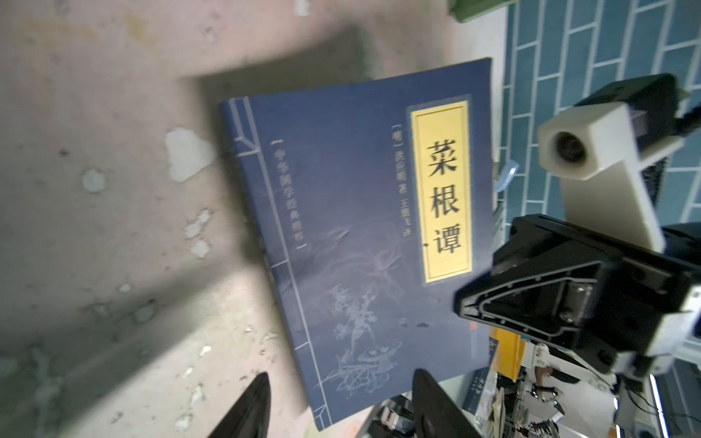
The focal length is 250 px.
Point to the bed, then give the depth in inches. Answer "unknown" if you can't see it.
unknown
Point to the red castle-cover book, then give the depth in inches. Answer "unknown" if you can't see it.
unknown
